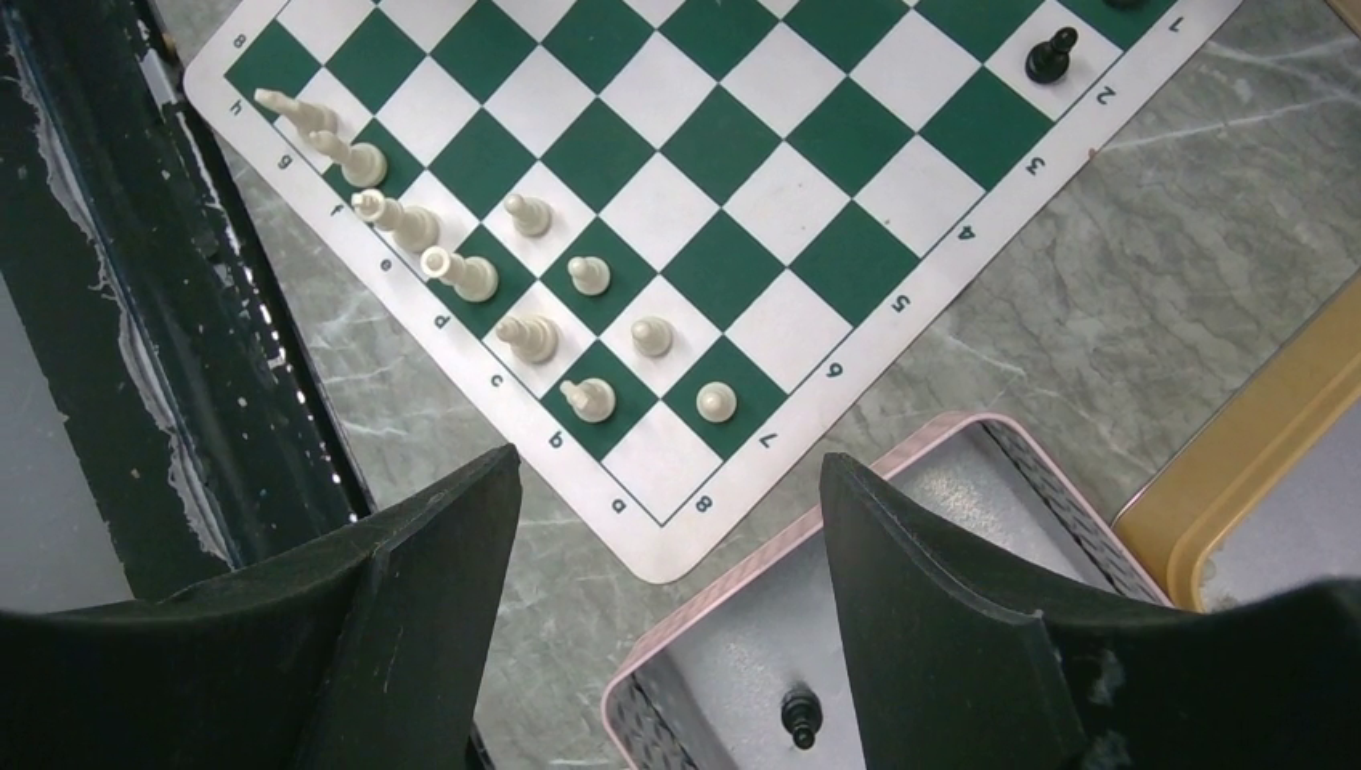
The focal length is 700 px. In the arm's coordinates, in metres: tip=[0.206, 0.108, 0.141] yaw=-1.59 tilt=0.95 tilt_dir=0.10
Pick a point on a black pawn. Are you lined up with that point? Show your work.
Black pawn: pixel (1047, 63)
Going straight down, the gripper lands at: (731, 450)
Gap right in the image ≈ 0.121 m
Gap up in the image ≈ 0.147 m
Image right, in the arm's axes = (cos(yaw), sin(yaw)) = (cos(-1.59), sin(-1.59)) = (-0.019, -1.000)
Image up, in the arm's axes = (-sin(yaw), cos(yaw)) = (1.000, -0.019)
Move = gap right × image right + gap up × image up = 0.121 × (-0.019, -1.000) + 0.147 × (1.000, -0.019) = (0.145, -0.124) m
Target = tip + move = (0.206, 0.108) + (0.145, -0.124) = (0.351, -0.016) m
Length of the move = √(0.145² + (-0.124)²) = 0.191 m
Lined up (within 0.02 m)? 0.191 ≥ 0.02, so no
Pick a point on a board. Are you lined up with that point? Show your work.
Board: pixel (796, 153)
Going straight down, the gripper lands at: (731, 450)
Gap right in the image ≈ 0.027 m
Gap up in the image ≈ 0.121 m
Image right, in the arm's axes = (cos(yaw), sin(yaw)) = (cos(-1.59), sin(-1.59)) = (-0.019, -1.000)
Image up, in the arm's axes = (-sin(yaw), cos(yaw)) = (1.000, -0.019)
Move = gap right × image right + gap up × image up = 0.027 × (-0.019, -1.000) + 0.121 × (1.000, -0.019) = (0.120, -0.029) m
Target = tip + move = (0.206, 0.108) + (0.120, -0.029) = (0.326, 0.079) m
Length of the move = √(0.120² + (-0.029)²) = 0.123 m
Lined up (within 0.02 m)? 0.123 ≥ 0.02, so no
